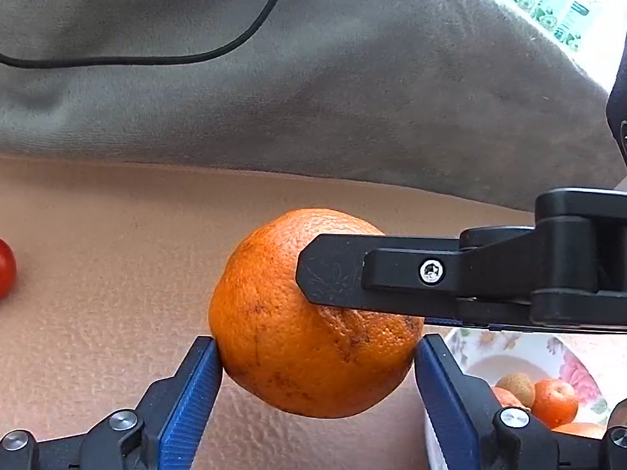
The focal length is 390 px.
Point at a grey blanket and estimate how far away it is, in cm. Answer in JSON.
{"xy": [388, 67], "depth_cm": 21.4}
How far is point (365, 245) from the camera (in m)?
0.097
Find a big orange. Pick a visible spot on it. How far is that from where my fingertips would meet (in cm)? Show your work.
Where the fingertips would meet: pixel (318, 342), depth ≈ 13.1 cm
Big orange: pixel (317, 361), depth ≈ 10.3 cm
Forward = object depth - fingertip depth = 10.3 - 13.1 = -2.8 cm
Right of the fingertips ≈ 0.0 cm
Down from the fingertips ≈ -0.2 cm
Straight-line distance = √(forward² + right² + down²) = √((-2.8)² + 0.0² + (-0.2)²) = 2.8 cm
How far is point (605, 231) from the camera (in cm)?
4.9
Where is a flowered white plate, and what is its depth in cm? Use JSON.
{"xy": [487, 356], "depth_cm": 22.2}
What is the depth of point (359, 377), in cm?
10.6
